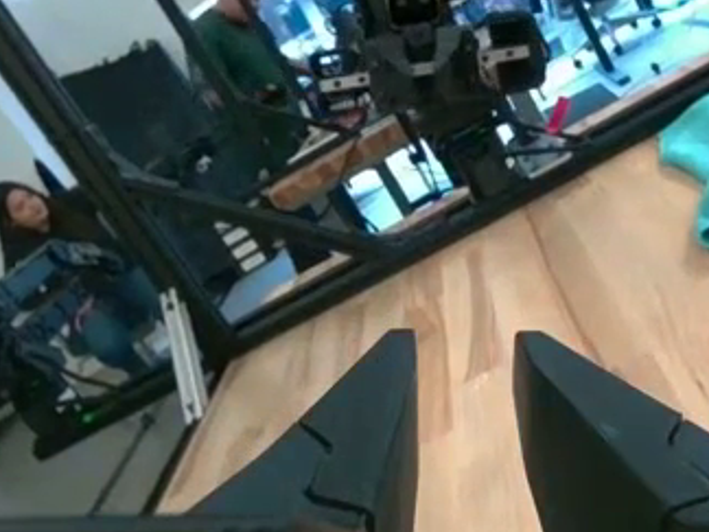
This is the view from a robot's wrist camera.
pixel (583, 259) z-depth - 56.1 cm
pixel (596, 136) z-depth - 75.1 cm
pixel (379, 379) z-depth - 8.6 cm
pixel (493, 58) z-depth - 55.5 cm
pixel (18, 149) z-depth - 388.6 cm
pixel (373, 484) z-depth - 6.3 cm
